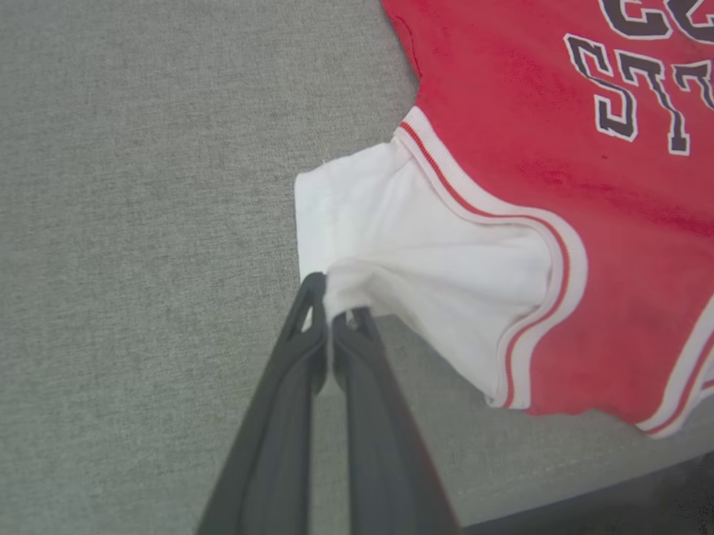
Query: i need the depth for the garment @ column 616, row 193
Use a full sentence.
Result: Judging by eye, the garment @ column 616, row 193 is 17.2cm from the camera.
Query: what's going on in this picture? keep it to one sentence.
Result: a gripper with two dark fingers is pinching the white part of a red and white jersey that's lying on a grey fabric-like surface.
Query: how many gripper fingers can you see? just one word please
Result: two
